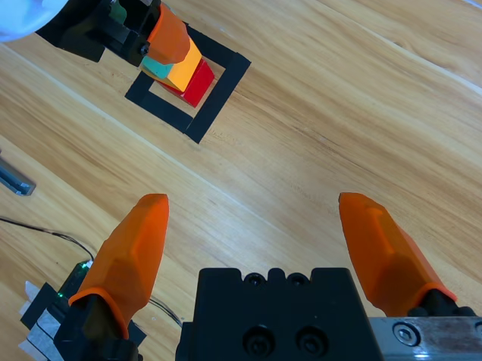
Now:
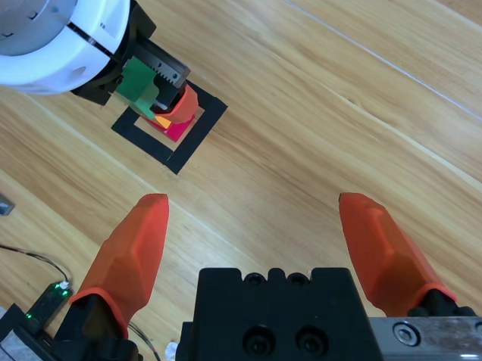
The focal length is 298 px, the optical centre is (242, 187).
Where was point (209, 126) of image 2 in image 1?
[231, 87]
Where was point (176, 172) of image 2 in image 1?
[197, 141]
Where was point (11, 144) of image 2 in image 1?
[26, 121]
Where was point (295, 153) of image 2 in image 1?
[332, 111]
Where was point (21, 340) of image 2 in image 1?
[55, 319]
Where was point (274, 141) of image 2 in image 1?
[306, 100]
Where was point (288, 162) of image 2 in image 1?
[323, 123]
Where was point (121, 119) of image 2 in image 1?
[134, 86]
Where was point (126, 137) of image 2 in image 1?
[141, 105]
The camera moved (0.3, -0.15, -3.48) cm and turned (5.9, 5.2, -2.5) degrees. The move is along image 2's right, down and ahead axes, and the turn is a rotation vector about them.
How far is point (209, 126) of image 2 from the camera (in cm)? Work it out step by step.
In image 1: (231, 87)
Lens distortion: small
With the camera's turn undone = (231, 87) rotated by (-5.9, -5.2, 2.5) degrees = (208, 119)
Shift in y = 119 - 126 = -7 px, too small to triangulate
Depth by eye ≈ 35.5 cm
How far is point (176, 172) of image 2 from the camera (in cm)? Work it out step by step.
In image 1: (197, 141)
Lens distortion: small
With the camera's turn undone = (197, 141) rotated by (-5.9, -5.2, 2.5) degrees = (171, 169)
Shift in x = 171 - 176 = -5 px, too small to triangulate
Depth by eye ≈ 35.0 cm
